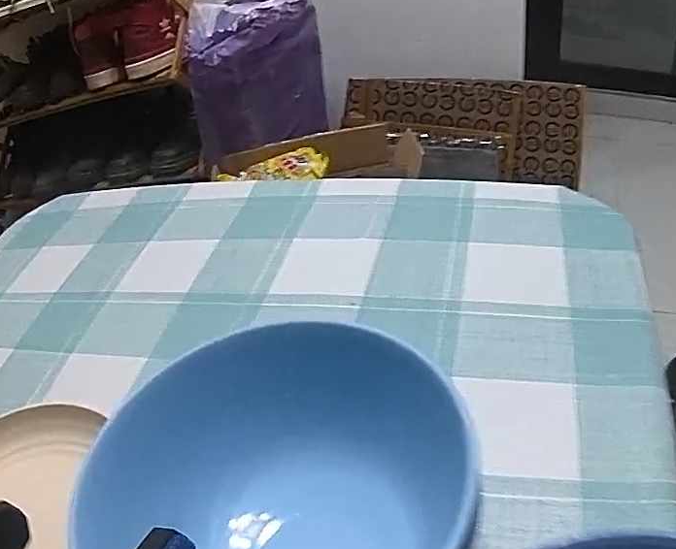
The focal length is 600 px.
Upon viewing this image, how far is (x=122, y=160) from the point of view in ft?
3.931

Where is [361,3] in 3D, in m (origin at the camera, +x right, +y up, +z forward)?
(0.028, 0.557, 1.132)

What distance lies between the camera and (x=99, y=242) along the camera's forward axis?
0.578 metres

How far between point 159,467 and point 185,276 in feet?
0.842

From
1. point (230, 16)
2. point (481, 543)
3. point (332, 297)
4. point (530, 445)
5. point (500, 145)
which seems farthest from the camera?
point (500, 145)

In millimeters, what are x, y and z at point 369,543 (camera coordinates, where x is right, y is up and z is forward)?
(12, -122, 252)

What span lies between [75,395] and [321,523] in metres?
0.234

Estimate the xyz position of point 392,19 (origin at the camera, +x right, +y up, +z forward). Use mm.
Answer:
(92, 524, 1140)

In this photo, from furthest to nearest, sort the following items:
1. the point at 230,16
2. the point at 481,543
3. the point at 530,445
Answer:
1. the point at 230,16
2. the point at 530,445
3. the point at 481,543

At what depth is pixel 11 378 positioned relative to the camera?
432mm

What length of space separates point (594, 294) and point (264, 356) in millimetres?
255

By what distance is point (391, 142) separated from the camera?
1090 mm

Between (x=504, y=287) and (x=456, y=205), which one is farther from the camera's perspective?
(x=456, y=205)

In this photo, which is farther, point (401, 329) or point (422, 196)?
point (422, 196)

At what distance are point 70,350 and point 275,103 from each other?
70.9cm

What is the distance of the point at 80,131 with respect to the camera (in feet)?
4.316

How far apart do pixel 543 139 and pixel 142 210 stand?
0.830 m

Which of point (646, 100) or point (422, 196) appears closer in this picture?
point (422, 196)

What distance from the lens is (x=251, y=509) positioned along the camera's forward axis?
0.280 m

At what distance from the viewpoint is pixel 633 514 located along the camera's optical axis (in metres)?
0.263

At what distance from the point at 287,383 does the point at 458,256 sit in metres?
0.225

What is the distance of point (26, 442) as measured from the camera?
0.344 metres

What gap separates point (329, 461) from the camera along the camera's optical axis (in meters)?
0.283
